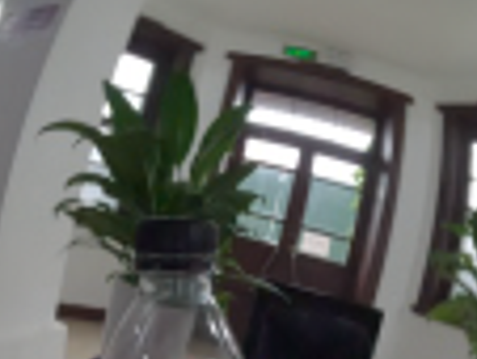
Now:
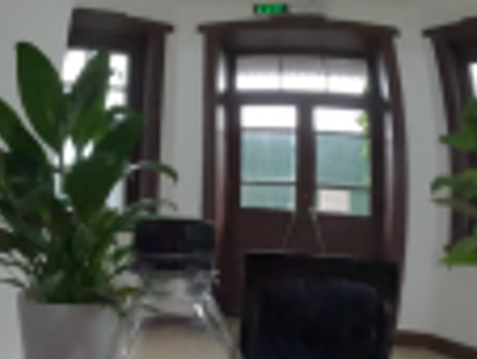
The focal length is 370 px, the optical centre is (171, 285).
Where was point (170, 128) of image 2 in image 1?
hidden
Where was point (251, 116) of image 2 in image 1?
[254, 149]
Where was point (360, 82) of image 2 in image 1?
[365, 139]
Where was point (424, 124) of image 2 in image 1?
[416, 190]
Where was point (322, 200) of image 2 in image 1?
[305, 241]
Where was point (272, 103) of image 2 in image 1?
[277, 141]
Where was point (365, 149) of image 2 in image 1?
[354, 202]
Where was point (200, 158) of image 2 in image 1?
hidden
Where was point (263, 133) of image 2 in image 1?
[263, 167]
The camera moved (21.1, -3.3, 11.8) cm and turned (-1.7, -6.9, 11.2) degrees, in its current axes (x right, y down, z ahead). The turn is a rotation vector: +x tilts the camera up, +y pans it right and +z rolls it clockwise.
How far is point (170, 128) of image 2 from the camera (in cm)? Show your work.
In image 1: hidden, so can't triangulate
Estimated depth ≈ 336.0 cm
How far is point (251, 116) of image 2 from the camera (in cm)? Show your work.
In image 1: (254, 149)
Lens distortion: too large to triangulate
Estimated depth ≈ 337.6 cm
